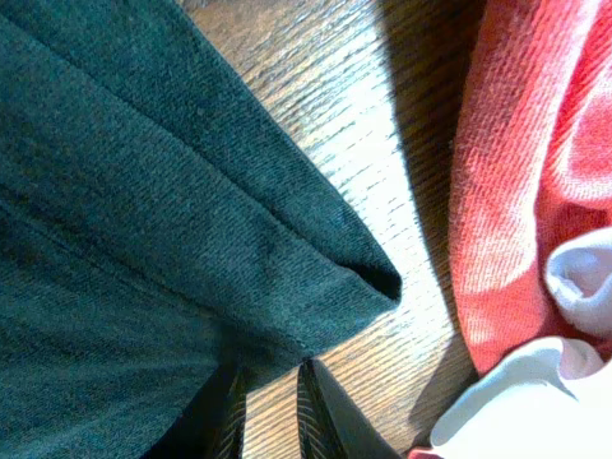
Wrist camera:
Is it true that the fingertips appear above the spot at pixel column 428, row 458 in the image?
Yes.
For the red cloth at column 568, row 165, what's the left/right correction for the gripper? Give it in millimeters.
Right 53 millimeters.
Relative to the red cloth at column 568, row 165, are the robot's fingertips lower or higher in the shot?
Lower.
